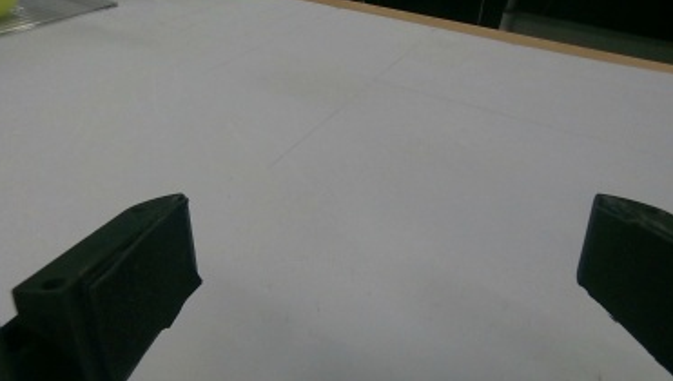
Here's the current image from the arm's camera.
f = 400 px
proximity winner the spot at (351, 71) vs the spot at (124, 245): the spot at (124, 245)
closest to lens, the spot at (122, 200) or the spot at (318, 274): the spot at (318, 274)
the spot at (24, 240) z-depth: 18 centimetres
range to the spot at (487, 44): 38 centimetres
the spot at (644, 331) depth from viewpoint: 7 centimetres
